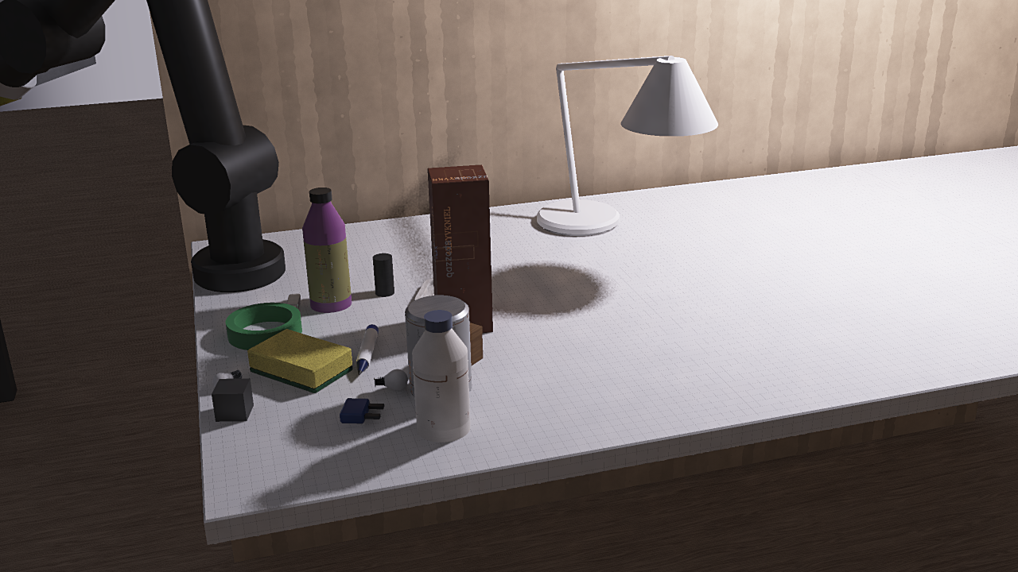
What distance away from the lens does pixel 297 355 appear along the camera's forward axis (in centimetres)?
128.6

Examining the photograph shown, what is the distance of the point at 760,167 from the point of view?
201.4 centimetres

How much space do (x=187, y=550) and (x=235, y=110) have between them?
98.1 centimetres

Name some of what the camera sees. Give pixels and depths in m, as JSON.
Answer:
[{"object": "bottle", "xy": [441, 380], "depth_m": 1.126}, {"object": "bulb", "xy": [393, 380], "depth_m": 1.250}]

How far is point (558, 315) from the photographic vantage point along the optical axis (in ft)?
4.743

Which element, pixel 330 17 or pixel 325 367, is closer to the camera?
pixel 325 367

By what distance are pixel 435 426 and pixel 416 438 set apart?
31 millimetres

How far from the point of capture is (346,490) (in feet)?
3.533

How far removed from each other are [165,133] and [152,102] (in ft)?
2.076

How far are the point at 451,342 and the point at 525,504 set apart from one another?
111.5 cm

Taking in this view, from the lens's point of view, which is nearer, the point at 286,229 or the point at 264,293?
the point at 264,293

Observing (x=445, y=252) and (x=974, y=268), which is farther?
(x=974, y=268)

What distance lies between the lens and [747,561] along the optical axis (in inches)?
78.60

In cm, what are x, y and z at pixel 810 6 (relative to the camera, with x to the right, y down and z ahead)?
(54.7, -50.7, 191.3)

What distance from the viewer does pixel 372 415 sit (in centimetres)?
119.6

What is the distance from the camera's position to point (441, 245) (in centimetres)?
134.2

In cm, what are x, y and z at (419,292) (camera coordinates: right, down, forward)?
(-12.7, 1.0, 150.0)

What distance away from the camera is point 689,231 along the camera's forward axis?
172.9 cm
